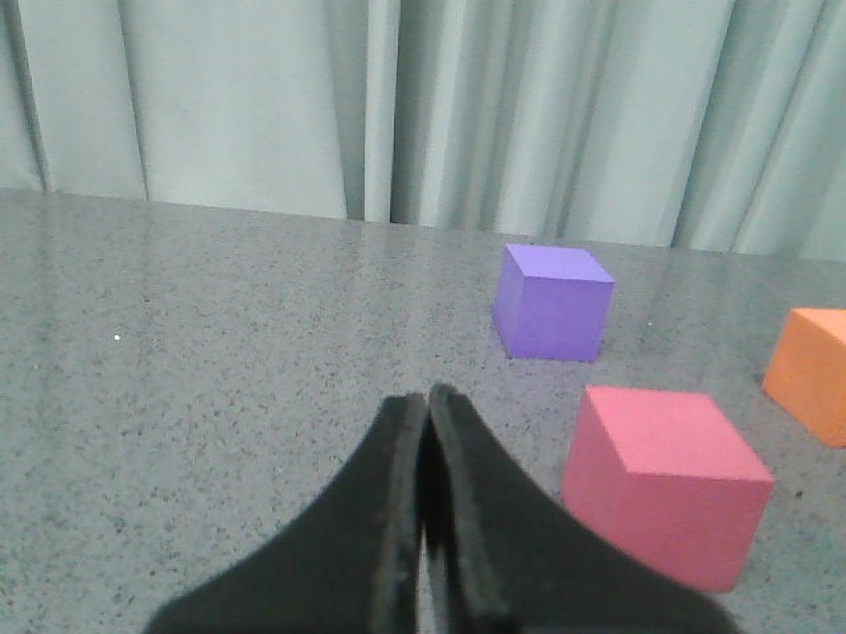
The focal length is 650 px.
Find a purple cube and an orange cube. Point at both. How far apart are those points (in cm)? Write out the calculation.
Purple cube: at (553, 293), depth ≈ 41.8 cm
Orange cube: at (807, 375), depth ≈ 39.5 cm
Offset in the image plane ≈ 15.6 cm
Depth offset = 41.8 - 39.5 = 2.3 cm
Total distance = √(offset in the image plane² + depth offset²) = √(15.6² + 2.3²) = 15.8 cm
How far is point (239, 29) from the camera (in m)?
0.594
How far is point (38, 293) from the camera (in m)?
0.445
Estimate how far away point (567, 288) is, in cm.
41.7
